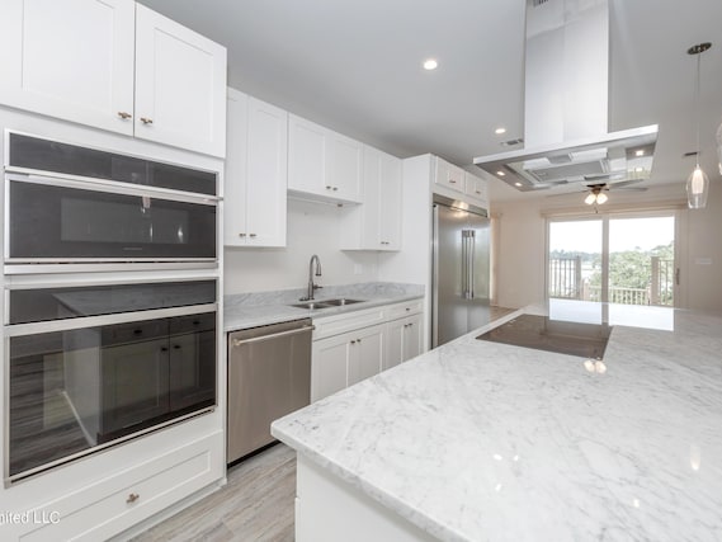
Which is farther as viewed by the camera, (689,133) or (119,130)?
(689,133)

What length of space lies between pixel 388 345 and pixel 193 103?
2.33 metres

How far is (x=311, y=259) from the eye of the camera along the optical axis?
3.03m

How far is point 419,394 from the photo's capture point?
3.15 feet

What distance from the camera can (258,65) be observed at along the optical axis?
2.28m

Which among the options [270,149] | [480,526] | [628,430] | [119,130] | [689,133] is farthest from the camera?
[689,133]

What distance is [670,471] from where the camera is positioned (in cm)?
62

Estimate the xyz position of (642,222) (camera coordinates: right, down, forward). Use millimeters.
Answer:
(5105, -876, 6169)

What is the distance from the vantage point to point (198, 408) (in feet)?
5.49

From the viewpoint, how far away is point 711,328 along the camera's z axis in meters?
1.97

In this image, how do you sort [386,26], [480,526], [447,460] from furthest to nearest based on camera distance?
[386,26], [447,460], [480,526]

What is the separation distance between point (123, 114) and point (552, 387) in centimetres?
192

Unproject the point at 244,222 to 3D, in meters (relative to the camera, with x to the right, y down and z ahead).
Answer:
(-0.77, -0.32, 2.18)

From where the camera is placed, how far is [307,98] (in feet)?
8.97

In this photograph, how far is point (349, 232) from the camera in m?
3.27

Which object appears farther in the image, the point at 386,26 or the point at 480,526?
the point at 386,26

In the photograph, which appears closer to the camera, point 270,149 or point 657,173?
point 270,149

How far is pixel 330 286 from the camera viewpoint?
10.9 feet

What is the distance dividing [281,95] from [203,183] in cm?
142

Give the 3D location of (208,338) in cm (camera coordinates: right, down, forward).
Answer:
(-79, 35, 170)

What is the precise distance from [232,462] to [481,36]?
291 centimetres

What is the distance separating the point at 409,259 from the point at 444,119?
1.39 meters

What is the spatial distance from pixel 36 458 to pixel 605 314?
314 cm
